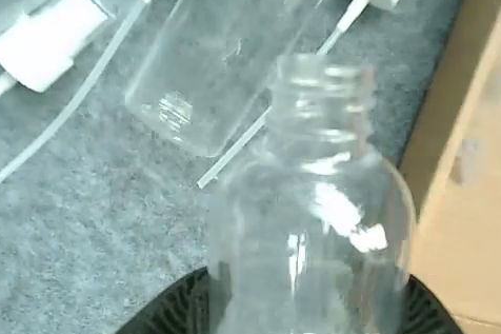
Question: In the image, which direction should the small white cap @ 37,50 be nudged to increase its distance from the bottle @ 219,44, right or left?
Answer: left

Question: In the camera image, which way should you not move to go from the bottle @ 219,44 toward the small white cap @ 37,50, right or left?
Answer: right

